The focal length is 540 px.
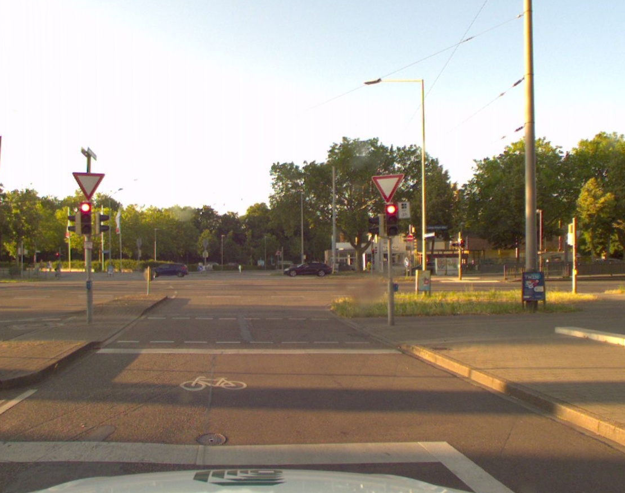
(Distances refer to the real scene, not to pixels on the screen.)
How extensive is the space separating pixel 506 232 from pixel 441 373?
61.7 m

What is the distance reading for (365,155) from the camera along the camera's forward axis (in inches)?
2996

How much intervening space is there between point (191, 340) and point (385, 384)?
5177 mm

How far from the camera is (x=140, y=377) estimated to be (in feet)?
24.2

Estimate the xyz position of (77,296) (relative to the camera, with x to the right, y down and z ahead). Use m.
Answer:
(-11.03, 2.33, 23.88)

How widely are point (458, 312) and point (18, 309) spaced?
1491 centimetres

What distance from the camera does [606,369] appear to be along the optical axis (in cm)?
788

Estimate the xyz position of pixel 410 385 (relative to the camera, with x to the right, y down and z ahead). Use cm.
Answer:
(122, 182, 739)

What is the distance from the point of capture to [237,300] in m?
22.8

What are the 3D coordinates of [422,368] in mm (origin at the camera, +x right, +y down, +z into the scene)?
(1587, 1844, 8544)

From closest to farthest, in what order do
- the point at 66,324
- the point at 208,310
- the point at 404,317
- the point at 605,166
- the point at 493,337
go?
1. the point at 493,337
2. the point at 66,324
3. the point at 404,317
4. the point at 208,310
5. the point at 605,166

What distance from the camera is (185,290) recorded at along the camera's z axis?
28848 millimetres

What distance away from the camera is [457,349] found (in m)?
9.82

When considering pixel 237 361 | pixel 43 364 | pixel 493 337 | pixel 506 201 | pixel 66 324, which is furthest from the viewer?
pixel 506 201

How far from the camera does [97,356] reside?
8.86 metres

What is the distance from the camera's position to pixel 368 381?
7.47m

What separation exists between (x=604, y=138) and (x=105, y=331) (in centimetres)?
7481

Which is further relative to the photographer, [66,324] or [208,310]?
[208,310]

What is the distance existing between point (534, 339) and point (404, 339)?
2.43 metres

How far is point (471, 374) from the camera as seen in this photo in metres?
8.00

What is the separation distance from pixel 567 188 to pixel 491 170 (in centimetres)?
984

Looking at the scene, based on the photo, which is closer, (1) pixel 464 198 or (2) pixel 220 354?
(2) pixel 220 354

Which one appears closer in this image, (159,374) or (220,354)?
(159,374)
